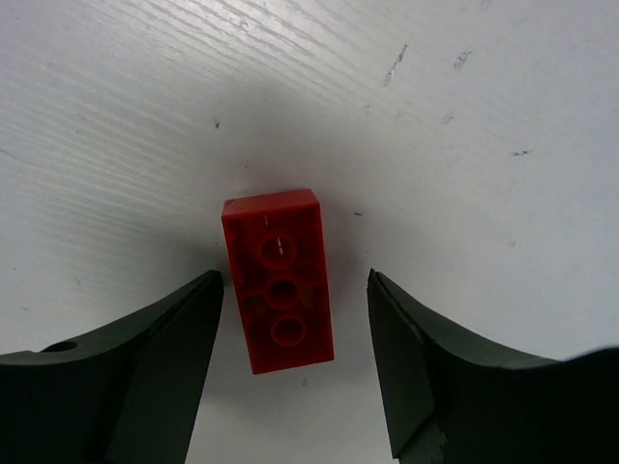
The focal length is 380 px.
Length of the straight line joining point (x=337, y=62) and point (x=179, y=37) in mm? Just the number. 52
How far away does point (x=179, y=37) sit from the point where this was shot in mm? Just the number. 119
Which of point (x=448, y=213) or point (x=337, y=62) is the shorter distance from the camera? point (x=337, y=62)
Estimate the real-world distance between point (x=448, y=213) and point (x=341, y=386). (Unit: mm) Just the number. 95
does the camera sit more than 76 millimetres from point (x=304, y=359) yep
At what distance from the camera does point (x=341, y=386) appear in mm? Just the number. 182
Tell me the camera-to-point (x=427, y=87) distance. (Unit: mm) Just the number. 136
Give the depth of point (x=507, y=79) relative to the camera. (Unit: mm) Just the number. 140
